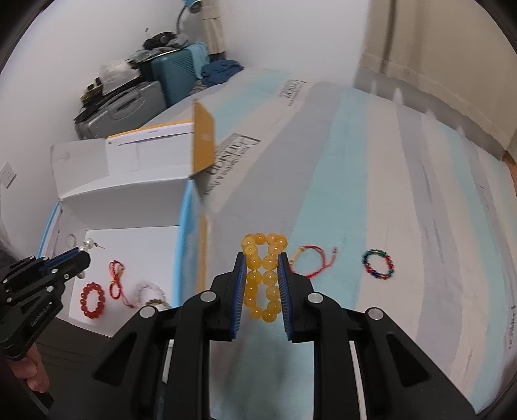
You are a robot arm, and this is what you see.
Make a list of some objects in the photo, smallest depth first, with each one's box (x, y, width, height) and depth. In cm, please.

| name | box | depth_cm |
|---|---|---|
| open cardboard box | [37, 102, 178, 234] | 28.9 |
| red string bracelet | [109, 260, 27, 48] | 29.7 |
| multicolored bead bracelet | [362, 249, 32, 31] | 31.4 |
| red string bracelet | [289, 245, 49, 34] | 32.0 |
| dark blue cloth | [201, 60, 42, 27] | 91.6 |

